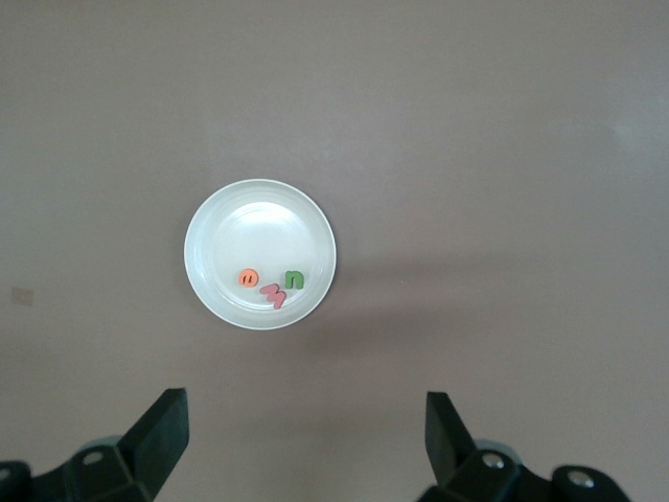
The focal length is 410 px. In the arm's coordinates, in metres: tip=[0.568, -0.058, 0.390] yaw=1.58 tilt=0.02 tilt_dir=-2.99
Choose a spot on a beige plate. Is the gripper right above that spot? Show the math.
Beige plate: pixel (241, 224)
Where the gripper would land: (327, 270)
Offset right in the image ≈ -0.113 m
Offset up in the image ≈ 0.062 m
Image right, in the arm's axes = (cos(yaw), sin(yaw)) = (cos(1.58), sin(1.58)) = (-0.009, 1.000)
Image up, in the arm's axes = (-sin(yaw), cos(yaw)) = (-1.000, -0.009)
Move = offset right × image right + offset up × image up = -0.113 × (-0.009, 1.000) + 0.062 × (-1.000, -0.009) = (-0.061, -0.114) m
New position = tip + move = (0.568, -0.058) + (-0.061, -0.114) = (0.507, -0.172) m
Length of the move = √((-0.061)² + (-0.114)²) = 0.129 m
Lined up (within 0.02 m)? 0.129 ≥ 0.02, so no
